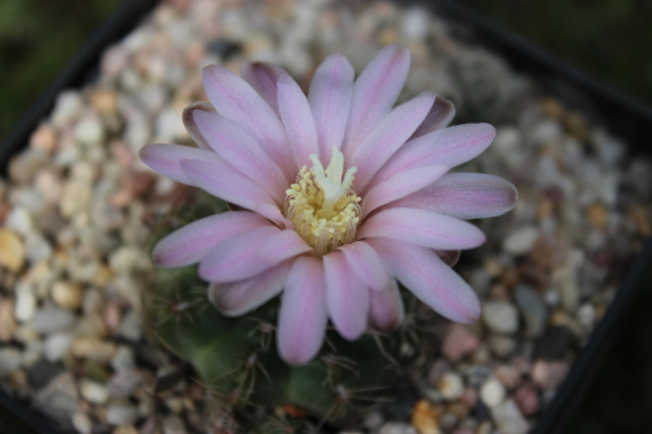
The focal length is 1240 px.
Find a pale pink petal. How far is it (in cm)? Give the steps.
Pixel: (423, 230)
Edge pixels: (364, 223), (485, 239)
Apparent size = sqrt((485 - 364)^2 + (239 - 223)^2) = 122 px
Physical size: about 1.6 cm
Distance from the camera = focal length * physical size / apparent size = 1240 * 1.6 / 122 = 16.3 cm
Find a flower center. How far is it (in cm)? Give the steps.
Pixel: (324, 205)
Edge pixels: (325, 253), (333, 147)
Apparent size = sqrt((333 - 325)^2 + (253 - 147)^2) = 106 px
Physical size: about 1.5 cm
Distance from the camera = focal length * physical size / apparent size = 1240 * 1.5 / 106 = 17.5 cm
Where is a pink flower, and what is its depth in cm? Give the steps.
Pixel: (329, 197)
Edge pixels: (144, 160), (506, 210)
Apparent size = sqrt((506 - 144)^2 + (210 - 160)^2) = 365 px
Physical size: about 4.9 cm
Distance from the camera = focal length * physical size / apparent size = 1240 * 4.9 / 365 = 16.6 cm
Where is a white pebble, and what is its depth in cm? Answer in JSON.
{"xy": [51, 319], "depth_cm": 21.8}
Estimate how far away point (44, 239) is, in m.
0.231
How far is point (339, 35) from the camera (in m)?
0.263
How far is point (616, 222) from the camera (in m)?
0.239
